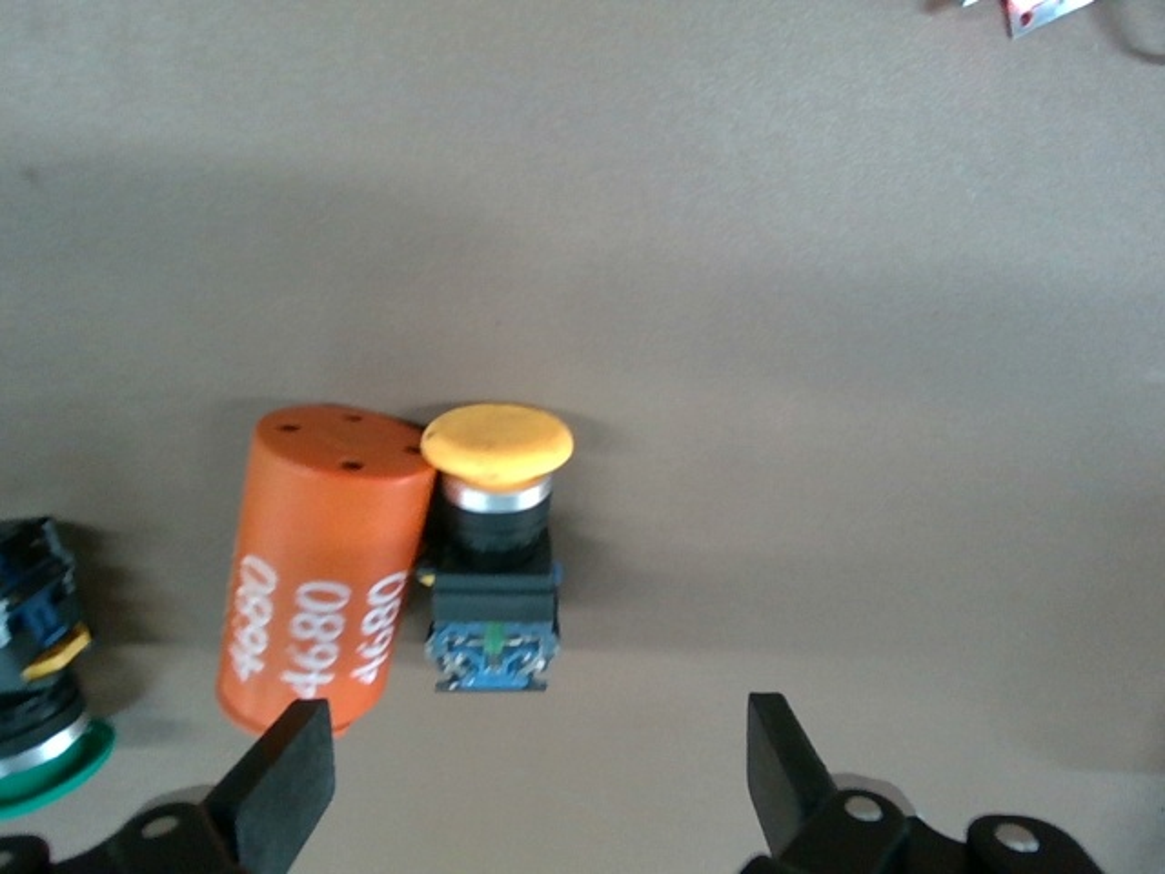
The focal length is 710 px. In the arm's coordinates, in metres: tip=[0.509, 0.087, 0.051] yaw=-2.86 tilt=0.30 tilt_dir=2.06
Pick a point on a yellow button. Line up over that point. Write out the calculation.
Yellow button: at (494, 547)
Going straight down, the gripper lands at: (542, 624)
Offset right in the picture ≈ -0.012 m
Offset up in the picture ≈ 0.024 m
Picture right, in the arm's axes = (cos(yaw), sin(yaw)) = (cos(-2.86), sin(-2.86)) = (-0.961, -0.278)
Picture up, in the arm's axes = (-sin(yaw), cos(yaw)) = (0.278, -0.961)
Move = offset right · picture right + offset up · picture up = -0.012 · (-0.961, -0.278) + 0.024 · (0.278, -0.961) = (0.018, -0.020) m
New position = tip + move = (0.509, 0.087) + (0.018, -0.020) = (0.527, 0.067) m
Distance to move = √(0.018² + (-0.020)²) = 0.027 m
Lined up before the move (within 0.02 m)? 0.027 ≥ 0.02, so no
